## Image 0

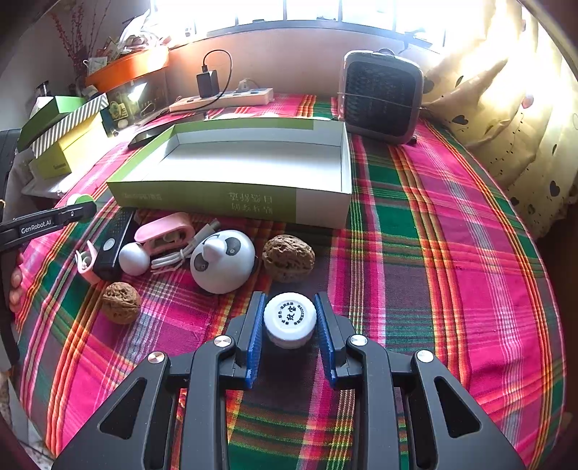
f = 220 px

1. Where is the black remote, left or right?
Left
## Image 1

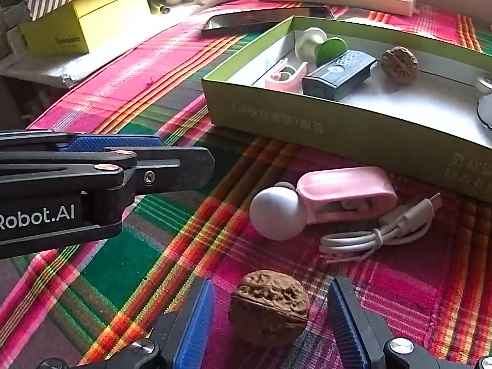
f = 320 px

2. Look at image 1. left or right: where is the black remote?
Right
